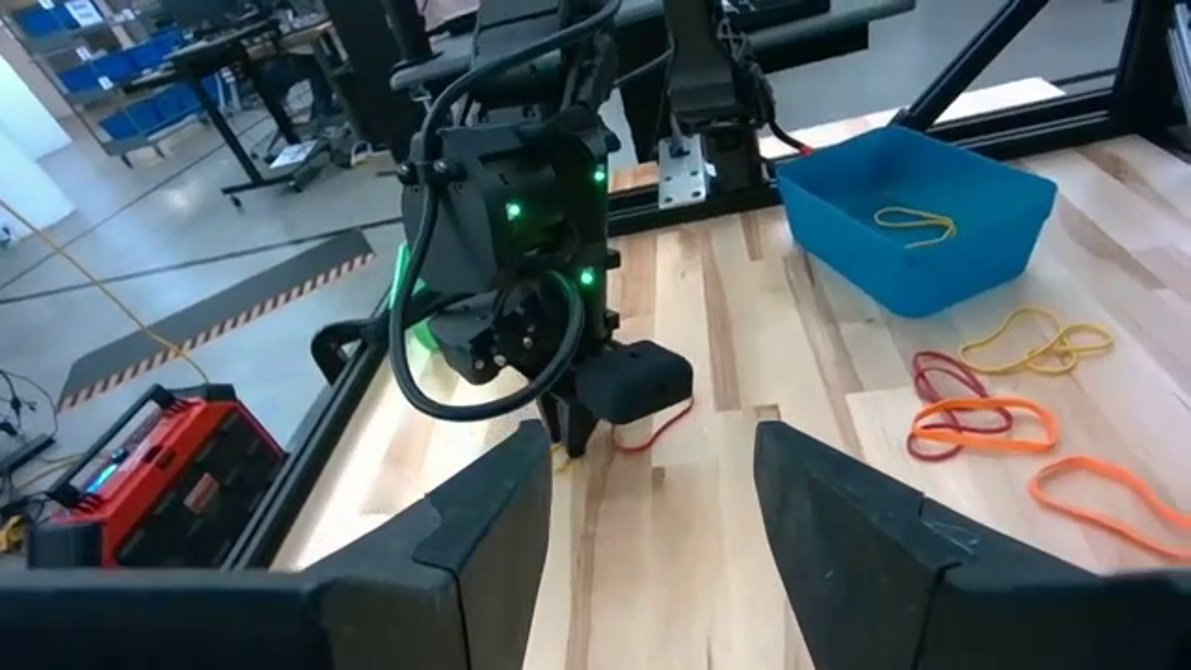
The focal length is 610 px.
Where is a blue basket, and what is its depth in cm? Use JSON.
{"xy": [890, 168], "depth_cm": 55.4}
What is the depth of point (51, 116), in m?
4.85
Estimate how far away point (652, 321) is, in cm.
52.3
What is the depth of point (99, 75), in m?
4.71
